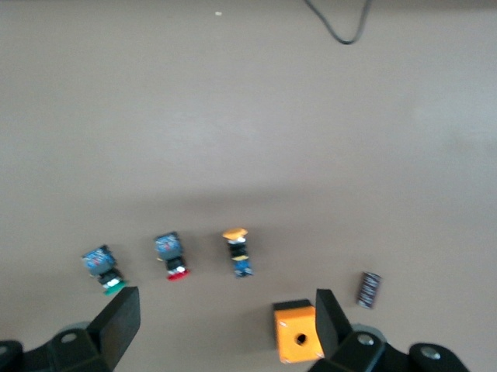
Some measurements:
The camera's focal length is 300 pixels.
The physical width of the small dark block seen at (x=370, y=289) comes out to 3.6 centimetres.
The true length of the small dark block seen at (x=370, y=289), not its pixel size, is 6.7 centimetres.
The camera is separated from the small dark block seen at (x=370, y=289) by 55.0 centimetres.
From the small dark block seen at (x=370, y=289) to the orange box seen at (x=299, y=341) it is 16.1 centimetres.
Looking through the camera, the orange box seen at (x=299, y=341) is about 51.3 centimetres away.
